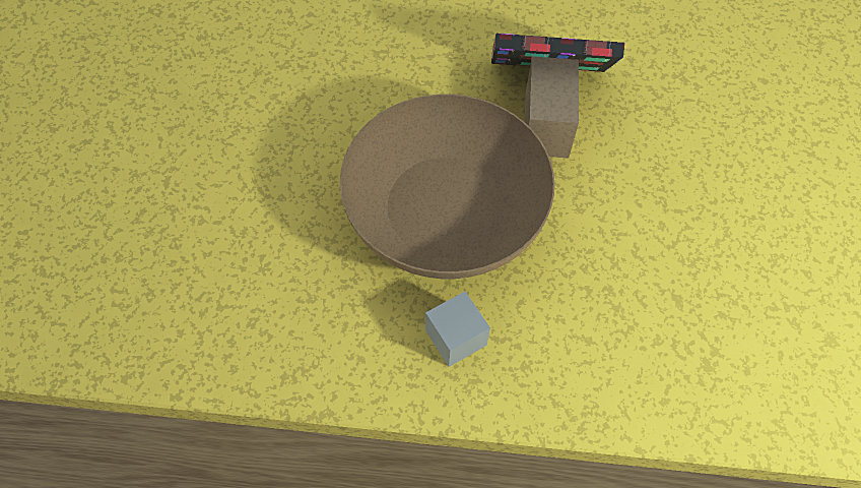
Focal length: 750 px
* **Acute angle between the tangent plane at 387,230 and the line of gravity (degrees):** 61 degrees
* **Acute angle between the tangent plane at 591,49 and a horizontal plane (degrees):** 35 degrees
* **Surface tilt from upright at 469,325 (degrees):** 90 degrees
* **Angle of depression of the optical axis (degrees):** 61 degrees
